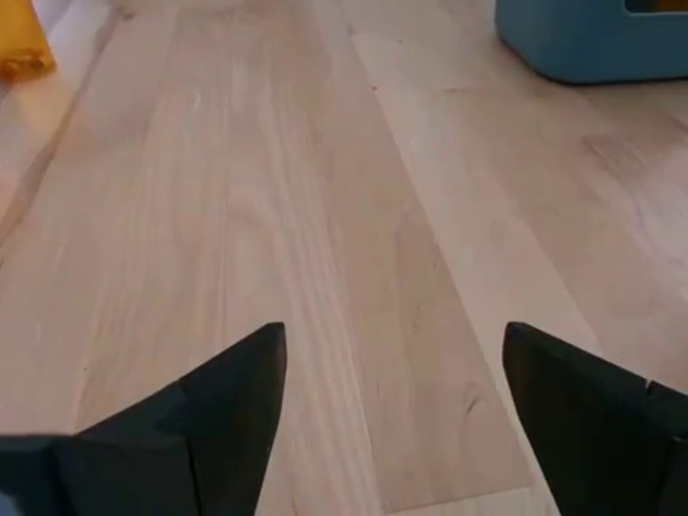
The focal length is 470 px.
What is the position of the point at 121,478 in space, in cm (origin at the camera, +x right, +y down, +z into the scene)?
(-2.1, 2.1, 4.4)

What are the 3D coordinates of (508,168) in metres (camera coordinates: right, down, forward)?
(0.089, -0.049, 0.251)

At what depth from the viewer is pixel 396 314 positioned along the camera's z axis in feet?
0.595

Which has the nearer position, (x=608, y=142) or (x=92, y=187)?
(x=92, y=187)

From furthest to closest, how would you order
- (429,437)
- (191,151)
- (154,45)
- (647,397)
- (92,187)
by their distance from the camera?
(154,45) → (191,151) → (92,187) → (429,437) → (647,397)

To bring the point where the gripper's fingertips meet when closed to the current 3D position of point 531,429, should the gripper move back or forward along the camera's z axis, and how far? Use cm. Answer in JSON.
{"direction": "back", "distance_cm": 1.7}

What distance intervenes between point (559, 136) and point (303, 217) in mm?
167

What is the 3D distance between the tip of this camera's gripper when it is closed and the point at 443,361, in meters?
0.066

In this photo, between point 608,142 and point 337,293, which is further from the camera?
point 608,142

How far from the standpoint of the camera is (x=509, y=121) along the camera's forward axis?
0.937ft

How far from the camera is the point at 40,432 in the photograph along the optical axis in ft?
0.479

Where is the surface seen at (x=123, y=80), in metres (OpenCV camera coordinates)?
(-0.148, -0.119, 0.312)

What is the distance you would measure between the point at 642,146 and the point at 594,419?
0.257 metres

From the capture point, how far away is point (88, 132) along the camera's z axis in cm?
26.6

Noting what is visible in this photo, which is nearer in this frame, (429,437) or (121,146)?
(429,437)

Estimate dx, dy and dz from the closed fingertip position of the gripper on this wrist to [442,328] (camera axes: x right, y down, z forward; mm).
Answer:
(26, 8, 68)

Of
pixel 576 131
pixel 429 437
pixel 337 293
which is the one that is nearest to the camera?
pixel 429 437

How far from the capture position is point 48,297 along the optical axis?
7.22 inches

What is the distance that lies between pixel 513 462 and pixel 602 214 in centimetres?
14.1

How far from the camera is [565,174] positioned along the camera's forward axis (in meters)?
0.249

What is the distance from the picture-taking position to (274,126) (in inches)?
10.80

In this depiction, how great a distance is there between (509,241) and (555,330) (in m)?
0.049

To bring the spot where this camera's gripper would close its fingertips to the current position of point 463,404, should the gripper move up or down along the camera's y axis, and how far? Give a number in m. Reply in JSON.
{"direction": "down", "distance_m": 0.031}

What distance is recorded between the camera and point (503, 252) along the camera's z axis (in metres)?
0.206

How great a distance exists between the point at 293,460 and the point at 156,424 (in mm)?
91

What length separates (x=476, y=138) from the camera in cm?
27.2

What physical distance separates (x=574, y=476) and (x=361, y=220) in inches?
6.10
